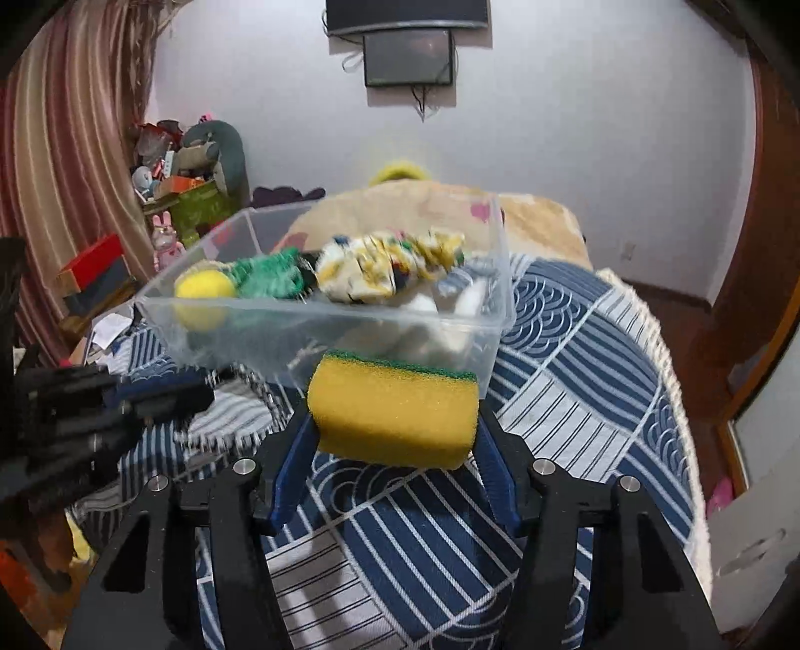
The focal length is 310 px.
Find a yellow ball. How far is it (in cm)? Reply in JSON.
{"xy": [205, 288], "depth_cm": 18.4}
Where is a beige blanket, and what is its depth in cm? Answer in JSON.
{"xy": [530, 214], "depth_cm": 67.1}
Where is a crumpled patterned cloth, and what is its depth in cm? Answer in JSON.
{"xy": [390, 270], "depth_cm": 13.7}
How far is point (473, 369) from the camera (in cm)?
14.0
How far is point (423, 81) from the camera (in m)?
1.01
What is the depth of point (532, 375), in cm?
17.3
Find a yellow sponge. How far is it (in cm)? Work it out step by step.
Pixel: (395, 410)
Edges: (307, 398), (476, 427)
Apparent span = √((476 - 307)² + (427 - 398)²) = 171 px
Real span ≈ 6.0 cm
Depth = focal length · real span / apparent span = 310 · 6.0 / 171 = 10.9 cm
